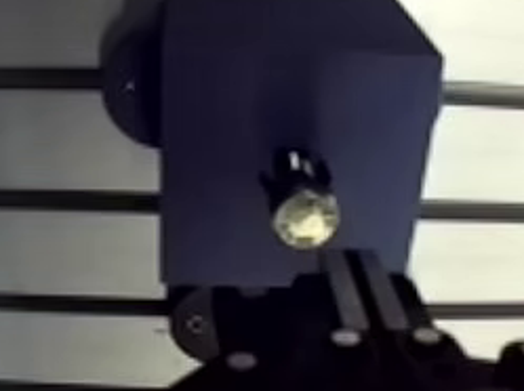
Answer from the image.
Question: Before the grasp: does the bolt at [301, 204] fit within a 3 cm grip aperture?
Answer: yes

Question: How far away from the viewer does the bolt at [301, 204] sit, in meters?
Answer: 0.200 m

